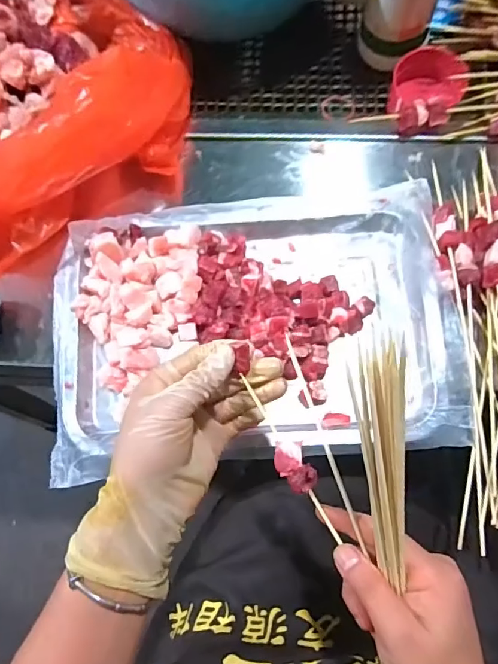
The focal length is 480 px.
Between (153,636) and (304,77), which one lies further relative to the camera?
(304,77)

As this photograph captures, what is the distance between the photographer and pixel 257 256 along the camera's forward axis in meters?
0.441

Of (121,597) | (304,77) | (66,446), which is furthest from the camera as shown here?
(304,77)

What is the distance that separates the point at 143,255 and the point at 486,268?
27.4 centimetres

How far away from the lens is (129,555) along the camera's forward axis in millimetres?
254

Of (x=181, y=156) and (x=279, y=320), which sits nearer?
(x=279, y=320)

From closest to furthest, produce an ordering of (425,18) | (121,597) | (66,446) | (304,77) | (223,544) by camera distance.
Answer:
(121,597) < (66,446) < (223,544) < (425,18) < (304,77)

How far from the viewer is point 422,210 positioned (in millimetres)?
427

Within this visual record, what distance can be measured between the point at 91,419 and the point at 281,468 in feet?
0.602

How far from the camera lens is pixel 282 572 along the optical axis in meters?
0.361

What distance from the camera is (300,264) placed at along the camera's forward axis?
43.6 cm

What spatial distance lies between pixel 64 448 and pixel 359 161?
357mm

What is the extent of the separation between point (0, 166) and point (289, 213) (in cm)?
22.7

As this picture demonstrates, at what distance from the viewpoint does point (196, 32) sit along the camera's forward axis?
0.511 metres

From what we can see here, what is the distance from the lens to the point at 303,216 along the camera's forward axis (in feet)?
1.424

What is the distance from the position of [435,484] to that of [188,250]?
0.304m

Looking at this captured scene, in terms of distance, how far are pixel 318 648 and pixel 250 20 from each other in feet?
1.839

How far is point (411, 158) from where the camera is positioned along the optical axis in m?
0.461

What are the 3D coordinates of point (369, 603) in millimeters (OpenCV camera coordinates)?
(67, 152, 239)

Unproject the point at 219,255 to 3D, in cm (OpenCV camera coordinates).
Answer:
(-2.6, -5.8, 42.6)

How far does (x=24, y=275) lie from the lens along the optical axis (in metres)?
0.455

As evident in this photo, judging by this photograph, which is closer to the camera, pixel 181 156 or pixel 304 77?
pixel 181 156

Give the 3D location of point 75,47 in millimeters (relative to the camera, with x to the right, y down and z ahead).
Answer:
(-161, -250, 500)
